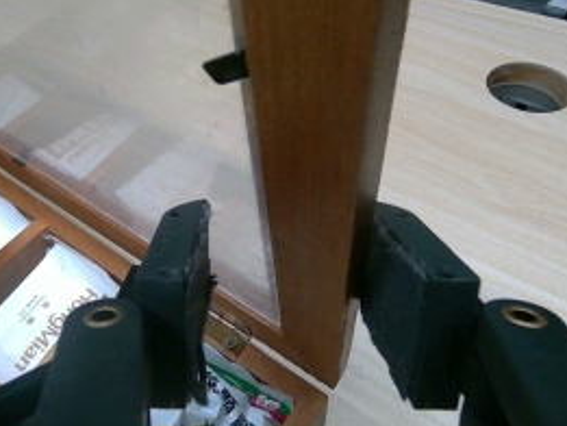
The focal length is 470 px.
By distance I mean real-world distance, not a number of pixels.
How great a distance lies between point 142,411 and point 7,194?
0.590 ft

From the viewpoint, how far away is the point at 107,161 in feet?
0.419

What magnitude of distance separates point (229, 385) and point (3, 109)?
129 mm

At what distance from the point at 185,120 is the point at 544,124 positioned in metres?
0.265

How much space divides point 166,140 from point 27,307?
0.399 feet

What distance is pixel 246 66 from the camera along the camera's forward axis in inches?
2.43

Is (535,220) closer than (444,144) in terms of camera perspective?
Yes

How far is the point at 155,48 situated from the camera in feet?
0.235

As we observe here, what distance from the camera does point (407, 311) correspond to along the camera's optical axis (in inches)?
3.03

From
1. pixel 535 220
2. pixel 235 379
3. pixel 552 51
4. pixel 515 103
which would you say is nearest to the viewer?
pixel 235 379

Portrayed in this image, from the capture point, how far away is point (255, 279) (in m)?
0.112

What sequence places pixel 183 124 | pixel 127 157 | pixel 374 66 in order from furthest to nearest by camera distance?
pixel 127 157, pixel 183 124, pixel 374 66

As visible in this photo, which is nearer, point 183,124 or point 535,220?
point 183,124

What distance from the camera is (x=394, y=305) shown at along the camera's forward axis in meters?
0.081

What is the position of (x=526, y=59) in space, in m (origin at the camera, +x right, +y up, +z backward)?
(0.159, 0.101, -0.322)

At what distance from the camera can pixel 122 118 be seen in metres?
0.094

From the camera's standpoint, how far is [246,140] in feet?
0.239

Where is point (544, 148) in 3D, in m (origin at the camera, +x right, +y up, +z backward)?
(0.143, 0.035, -0.272)

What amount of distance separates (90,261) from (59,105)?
0.241 ft

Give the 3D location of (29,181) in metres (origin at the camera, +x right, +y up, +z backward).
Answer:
(-0.110, 0.014, -0.195)

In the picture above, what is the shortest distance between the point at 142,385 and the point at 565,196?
25.5 cm

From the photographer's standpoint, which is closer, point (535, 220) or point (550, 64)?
point (535, 220)

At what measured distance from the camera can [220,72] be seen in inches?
2.56
